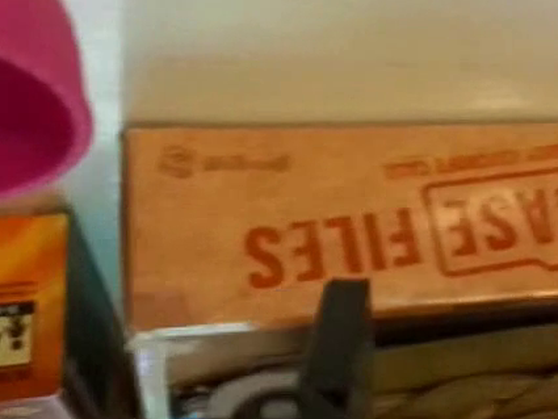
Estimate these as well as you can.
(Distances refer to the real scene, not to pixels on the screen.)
point-to-point distance point (277, 401)–point (546, 305) - 13.7cm
estimated 3D distance, point (301, 346) to point (408, 289) - 3.4cm
distance camera to point (546, 305) - 23.8cm
depth of point (380, 30) - 22.2cm
point (301, 346) range from camera - 25.1cm
Euclidean distance point (380, 30) to point (344, 327) - 10.2cm
d_depth(point (344, 327), point (277, 401)) - 2.0cm
